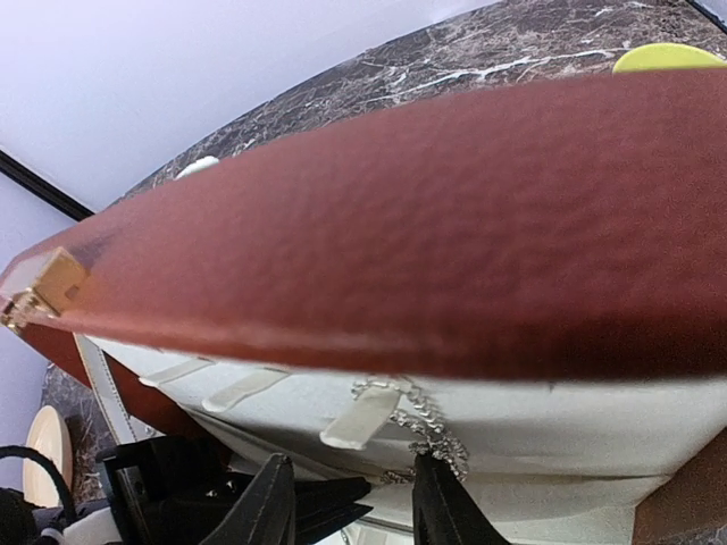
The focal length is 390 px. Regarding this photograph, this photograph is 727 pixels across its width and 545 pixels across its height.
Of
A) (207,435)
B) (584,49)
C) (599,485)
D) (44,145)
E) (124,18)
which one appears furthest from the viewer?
(44,145)

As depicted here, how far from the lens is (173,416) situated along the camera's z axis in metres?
0.189

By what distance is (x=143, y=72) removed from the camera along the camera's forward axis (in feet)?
1.600

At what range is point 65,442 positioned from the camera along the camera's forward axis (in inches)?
15.70

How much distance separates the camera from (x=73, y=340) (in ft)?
0.476

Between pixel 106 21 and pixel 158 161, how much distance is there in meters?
0.298

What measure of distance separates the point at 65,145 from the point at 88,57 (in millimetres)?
228

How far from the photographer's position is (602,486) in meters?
0.094

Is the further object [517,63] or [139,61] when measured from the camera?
[139,61]

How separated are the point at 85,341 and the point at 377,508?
0.507 ft

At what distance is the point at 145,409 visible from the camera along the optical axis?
17.7 cm

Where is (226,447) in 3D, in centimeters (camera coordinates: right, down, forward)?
(-7.3, 10.0, 20.0)

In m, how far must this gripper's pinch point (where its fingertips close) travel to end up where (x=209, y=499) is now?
0.076

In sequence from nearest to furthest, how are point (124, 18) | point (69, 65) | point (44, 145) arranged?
point (124, 18) < point (69, 65) < point (44, 145)

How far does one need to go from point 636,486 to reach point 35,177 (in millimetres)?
1006

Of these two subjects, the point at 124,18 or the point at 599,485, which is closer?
the point at 599,485

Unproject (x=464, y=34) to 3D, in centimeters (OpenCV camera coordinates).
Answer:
(12.9, -27.9, 38.4)

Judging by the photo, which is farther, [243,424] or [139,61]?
[139,61]

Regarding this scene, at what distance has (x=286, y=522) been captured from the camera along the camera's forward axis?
85 mm

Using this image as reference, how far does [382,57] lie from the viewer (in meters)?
0.437

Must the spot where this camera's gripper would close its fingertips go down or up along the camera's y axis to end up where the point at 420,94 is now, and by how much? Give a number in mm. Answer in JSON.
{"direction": "up", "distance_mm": 236}

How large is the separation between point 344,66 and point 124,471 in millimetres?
502

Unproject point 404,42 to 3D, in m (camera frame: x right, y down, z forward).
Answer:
(0.066, -0.292, 0.432)

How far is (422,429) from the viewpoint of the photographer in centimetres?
9.0

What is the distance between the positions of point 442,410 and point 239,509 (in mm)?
47

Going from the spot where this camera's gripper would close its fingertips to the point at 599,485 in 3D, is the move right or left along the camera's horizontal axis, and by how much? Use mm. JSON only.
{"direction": "right", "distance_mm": 78}

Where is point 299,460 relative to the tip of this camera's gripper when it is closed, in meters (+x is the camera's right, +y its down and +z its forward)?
(-0.026, 0.036, 0.074)
